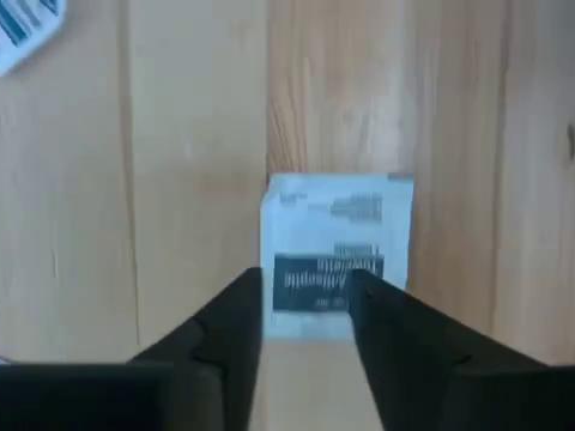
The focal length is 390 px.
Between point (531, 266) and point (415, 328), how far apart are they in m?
0.085

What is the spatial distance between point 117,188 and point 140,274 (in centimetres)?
2.9

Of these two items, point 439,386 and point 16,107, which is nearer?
point 439,386

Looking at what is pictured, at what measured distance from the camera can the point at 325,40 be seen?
0.403ft

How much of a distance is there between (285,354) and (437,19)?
0.119 meters

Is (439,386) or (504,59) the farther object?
(504,59)

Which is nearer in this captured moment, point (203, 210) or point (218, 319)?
point (218, 319)

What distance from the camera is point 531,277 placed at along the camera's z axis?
0.133 meters

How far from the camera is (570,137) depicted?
13.0cm

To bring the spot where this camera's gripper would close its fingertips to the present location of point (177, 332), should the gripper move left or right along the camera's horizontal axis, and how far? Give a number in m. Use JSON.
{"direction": "left", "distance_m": 0.025}

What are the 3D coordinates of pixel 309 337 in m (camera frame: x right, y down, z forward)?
(0.006, 0.036, 0.116)

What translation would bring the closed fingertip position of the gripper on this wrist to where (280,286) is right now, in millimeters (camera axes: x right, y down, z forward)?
(-8, 2, 6)

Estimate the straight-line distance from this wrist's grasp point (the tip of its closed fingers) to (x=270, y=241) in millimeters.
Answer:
17

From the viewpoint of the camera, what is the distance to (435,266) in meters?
0.131

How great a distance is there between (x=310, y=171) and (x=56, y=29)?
0.091 meters

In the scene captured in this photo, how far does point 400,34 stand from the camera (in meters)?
0.124

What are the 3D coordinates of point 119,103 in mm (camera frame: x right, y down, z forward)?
(-53, -35, 121)

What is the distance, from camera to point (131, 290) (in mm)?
126

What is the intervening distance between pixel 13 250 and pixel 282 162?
0.304 ft

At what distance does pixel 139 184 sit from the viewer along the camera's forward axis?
12.3cm

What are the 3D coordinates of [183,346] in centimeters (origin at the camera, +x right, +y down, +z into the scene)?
(-1.7, 2.1, 6.2)

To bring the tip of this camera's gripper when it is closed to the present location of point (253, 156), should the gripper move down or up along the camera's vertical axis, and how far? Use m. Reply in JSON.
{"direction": "up", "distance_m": 0.038}

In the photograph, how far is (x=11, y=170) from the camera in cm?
12.1

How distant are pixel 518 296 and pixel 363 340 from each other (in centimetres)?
7.1

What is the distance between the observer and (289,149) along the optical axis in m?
0.125
